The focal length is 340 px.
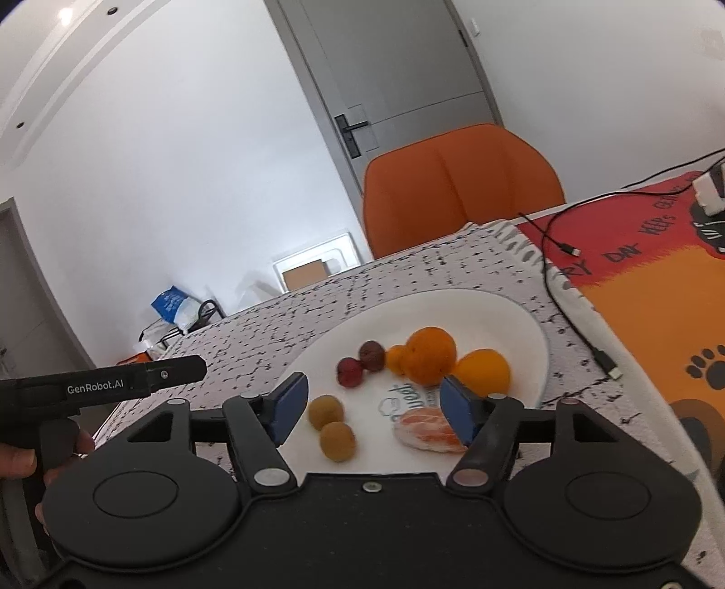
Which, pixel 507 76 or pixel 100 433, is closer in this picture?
pixel 100 433

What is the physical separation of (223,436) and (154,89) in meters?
2.167

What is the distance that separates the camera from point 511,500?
48 millimetres

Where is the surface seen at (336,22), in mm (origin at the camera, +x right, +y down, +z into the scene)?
(-177, -1377, 1256)

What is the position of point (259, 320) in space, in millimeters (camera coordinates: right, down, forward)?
(-179, 34, 515)

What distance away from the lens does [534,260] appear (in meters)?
0.334

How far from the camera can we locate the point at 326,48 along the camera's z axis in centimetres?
132.1

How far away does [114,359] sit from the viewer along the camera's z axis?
2167 millimetres

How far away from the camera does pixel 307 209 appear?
1705mm

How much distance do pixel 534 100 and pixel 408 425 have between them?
1347 millimetres

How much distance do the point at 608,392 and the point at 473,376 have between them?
9.2cm

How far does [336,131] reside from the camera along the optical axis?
151.1 cm

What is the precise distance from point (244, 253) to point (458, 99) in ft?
4.643

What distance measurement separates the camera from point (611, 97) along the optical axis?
0.601m

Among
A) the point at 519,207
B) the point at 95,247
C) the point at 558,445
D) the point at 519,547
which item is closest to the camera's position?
the point at 519,547

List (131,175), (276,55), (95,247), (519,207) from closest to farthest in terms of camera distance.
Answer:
(519,207), (276,55), (131,175), (95,247)

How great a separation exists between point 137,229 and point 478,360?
2237mm

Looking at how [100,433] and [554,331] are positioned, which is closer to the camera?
[554,331]

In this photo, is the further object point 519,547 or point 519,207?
point 519,207

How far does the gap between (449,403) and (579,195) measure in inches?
49.02

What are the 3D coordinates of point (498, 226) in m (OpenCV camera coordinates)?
(0.187, -0.108, 0.471)

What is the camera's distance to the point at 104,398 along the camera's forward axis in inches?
5.40

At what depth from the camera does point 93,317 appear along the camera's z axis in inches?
78.86
